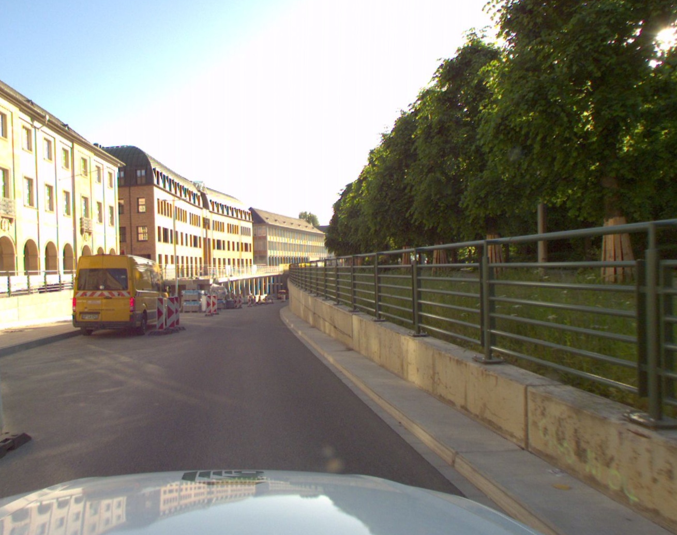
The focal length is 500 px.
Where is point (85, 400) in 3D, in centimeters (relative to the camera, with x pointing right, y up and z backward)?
(-332, -173, -599)

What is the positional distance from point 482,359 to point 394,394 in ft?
4.49

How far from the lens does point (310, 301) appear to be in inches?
706

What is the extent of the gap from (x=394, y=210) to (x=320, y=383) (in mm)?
20584

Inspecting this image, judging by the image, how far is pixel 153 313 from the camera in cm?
1621

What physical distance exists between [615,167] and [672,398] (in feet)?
40.8

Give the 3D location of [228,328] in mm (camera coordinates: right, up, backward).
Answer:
(-3930, -2131, -17140)

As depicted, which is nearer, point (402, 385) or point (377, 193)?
point (402, 385)

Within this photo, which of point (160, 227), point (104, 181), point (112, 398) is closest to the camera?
point (112, 398)

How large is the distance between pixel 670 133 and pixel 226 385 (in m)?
13.2

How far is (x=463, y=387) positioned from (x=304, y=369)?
3.73m

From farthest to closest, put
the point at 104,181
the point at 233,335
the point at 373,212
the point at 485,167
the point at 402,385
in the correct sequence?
the point at 104,181 → the point at 373,212 → the point at 485,167 → the point at 233,335 → the point at 402,385

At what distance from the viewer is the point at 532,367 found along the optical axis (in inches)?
220

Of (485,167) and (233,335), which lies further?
(485,167)

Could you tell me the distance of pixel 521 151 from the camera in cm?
1673

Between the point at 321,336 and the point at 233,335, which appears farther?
the point at 233,335

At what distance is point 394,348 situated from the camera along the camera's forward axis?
7.99 metres

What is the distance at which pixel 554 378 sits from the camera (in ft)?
15.8

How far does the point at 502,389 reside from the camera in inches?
196

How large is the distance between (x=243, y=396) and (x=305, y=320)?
42.9 ft

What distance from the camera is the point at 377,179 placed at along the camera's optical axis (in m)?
33.8

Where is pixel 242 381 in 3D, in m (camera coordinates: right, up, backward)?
(-1.52, -1.75, -7.64)

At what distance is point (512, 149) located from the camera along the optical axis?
55.2 ft
